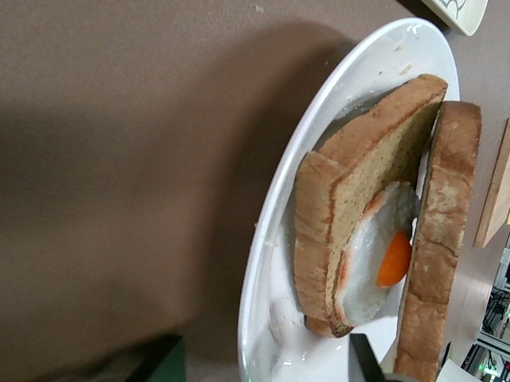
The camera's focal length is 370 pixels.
Q1. If you push the egg slice at column 362, row 233 sideways from its left side, as seen from the camera, does it move away from the gripper or toward the gripper?
A1. Away from the gripper

Q2. If the gripper moved a little to the left in this view, would it get closer to the fried egg at column 382, row 261?
A2. No

